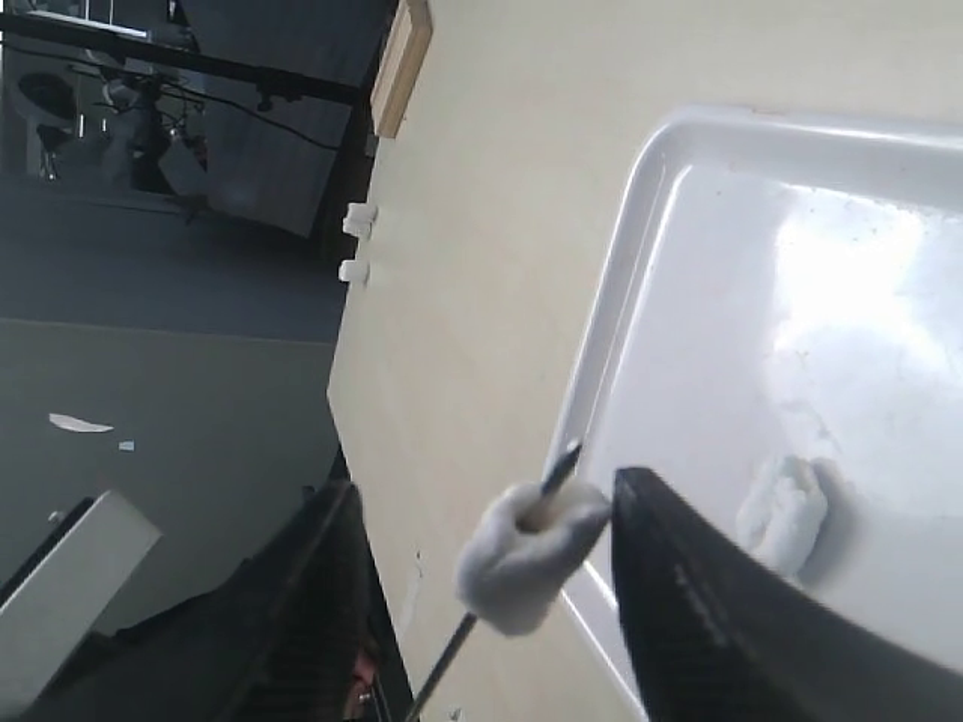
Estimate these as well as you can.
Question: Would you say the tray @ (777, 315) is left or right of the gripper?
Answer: right

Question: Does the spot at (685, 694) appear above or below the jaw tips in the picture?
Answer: below

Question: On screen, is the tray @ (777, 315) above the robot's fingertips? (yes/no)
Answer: yes

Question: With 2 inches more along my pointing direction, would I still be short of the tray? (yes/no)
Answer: yes

